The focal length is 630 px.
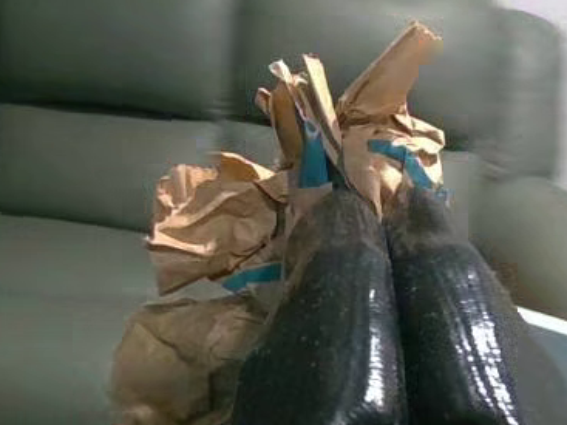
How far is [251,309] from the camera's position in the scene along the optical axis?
11.6 cm

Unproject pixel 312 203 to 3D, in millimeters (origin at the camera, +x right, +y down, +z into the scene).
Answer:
(5, -2, 100)

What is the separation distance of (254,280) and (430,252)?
51 mm

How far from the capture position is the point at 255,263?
119 mm

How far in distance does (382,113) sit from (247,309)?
0.044 metres

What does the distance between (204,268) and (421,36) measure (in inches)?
2.25

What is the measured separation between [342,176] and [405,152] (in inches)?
0.67

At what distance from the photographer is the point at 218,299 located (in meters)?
0.122

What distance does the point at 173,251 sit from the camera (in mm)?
118

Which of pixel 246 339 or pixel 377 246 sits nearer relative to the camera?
pixel 377 246

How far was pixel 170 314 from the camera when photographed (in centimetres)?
12.4

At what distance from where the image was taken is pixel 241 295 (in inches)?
4.65

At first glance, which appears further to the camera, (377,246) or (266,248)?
(266,248)

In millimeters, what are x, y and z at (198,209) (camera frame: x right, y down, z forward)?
(-16, -1, 120)

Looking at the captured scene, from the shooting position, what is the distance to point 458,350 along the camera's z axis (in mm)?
60

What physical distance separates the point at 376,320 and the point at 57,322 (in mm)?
898

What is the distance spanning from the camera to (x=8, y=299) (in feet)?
3.057

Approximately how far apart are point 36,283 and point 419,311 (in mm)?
1009

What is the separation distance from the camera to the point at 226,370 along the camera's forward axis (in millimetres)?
114

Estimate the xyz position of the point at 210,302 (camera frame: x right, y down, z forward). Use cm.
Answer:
(-1.4, 1.7, 12.1)
